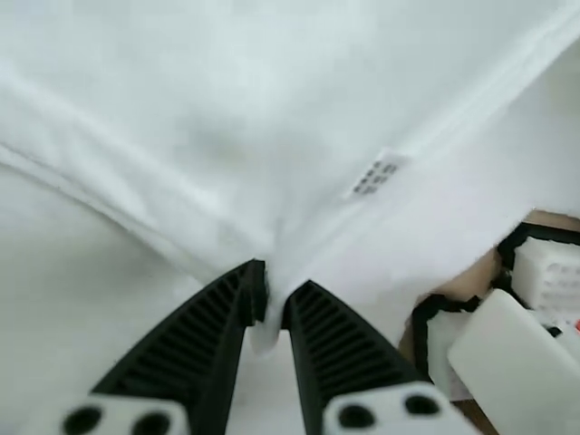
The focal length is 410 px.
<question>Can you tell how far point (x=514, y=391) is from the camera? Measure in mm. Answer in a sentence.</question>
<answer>It's about 168 mm away.</answer>
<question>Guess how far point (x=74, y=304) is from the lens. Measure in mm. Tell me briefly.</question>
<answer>Close to 154 mm.</answer>
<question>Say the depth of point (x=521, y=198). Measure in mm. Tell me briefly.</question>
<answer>Approximately 185 mm.</answer>
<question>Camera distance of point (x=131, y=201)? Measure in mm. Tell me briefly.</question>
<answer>Around 136 mm.</answer>
